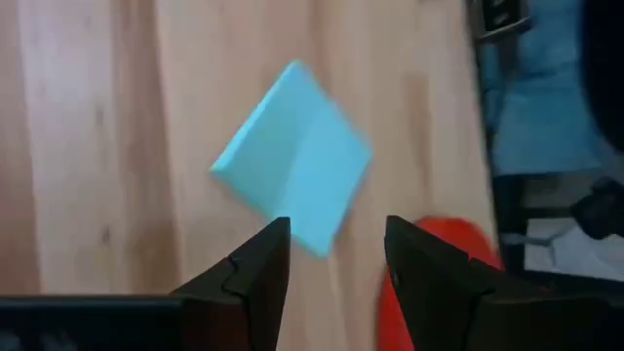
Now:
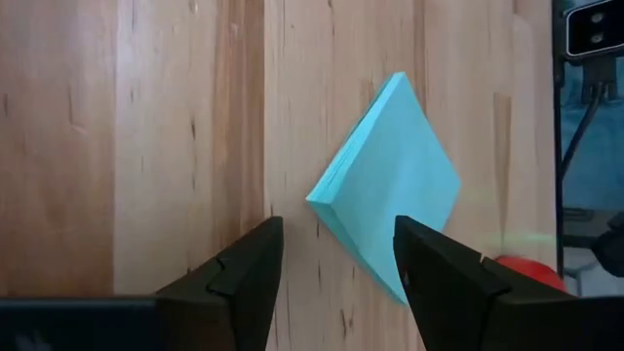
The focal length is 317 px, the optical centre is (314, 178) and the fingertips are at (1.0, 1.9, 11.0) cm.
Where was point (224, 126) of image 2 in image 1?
[128, 114]
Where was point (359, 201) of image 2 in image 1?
[259, 169]
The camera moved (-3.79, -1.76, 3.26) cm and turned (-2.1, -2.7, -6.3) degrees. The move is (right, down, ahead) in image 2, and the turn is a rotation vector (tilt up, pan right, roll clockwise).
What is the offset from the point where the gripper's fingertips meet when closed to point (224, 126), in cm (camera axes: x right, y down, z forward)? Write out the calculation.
Same point in image 1: (128, 114)
Lens distortion: small
With the camera's turn undone = (128, 114) rotated by (2.1, 2.7, 6.3) degrees = (154, 85)
Shift in x = 154 − 224 = -70 px
Pixels from centre = 154 − 314 = -160 px
Depth = (focal length × move right − pixels from centre × move ahead) ÷ shift = (317 × (-3.79) − (-160) × 3.26) ÷ (-70) = (-1201.43 − (-521.6)) ÷ (-70) = -679.83 ÷ (-70) = 9.7 cm
Right of the camera = (x − centre x) × depth ÷ focal length = (224 − 314) × 9.7 ÷ 317 = -2.8 cm
Down from the camera = (y − centre y) × depth ÷ focal length = (126 − 178) × 9.7 ÷ 317 = -1.6 cm
Offset = (right, down, depth) − fingertips = (-2.8, -1.6, 9.7) − (1.0, 1.9, 11.0) = (-3.8, -3.5, -1.3) cm
Would closing now pinch that exact spot? no
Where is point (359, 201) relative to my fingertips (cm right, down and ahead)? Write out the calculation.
Same point in image 1: (259, 169)
Lens distortion: small
With the camera's turn undone = (259, 169) rotated by (2.1, 2.7, 6.3) degrees = (276, 152)
Shift in x = 276 − 359 = -83 px
Pixels from centre = 276 − 314 = -38 px
Depth = (focal length × move right − pixels from centre × move ahead) ÷ shift = (317 × (-3.79) − (-38) × 3.26) ÷ (-83) = (-1201.43 − (-123.88)) ÷ (-83) = -1077.55 ÷ (-83) = 13.0 cm
Right of the camera = (x − centre x) × depth ÷ focal length = (359 − 314) × 13.0 ÷ 317 = 1.8 cm
Down from the camera = (y − centre y) × depth ÷ focal length = (201 − 178) × 13.0 ÷ 317 = 0.9 cm
Offset = (right, down, depth) − fingertips = (1.8, 0.9, 13.0) − (1.0, 1.9, 11.0) = (0.8, -1.0, 2.0) cm
Would closing now pinch that exact spot? no
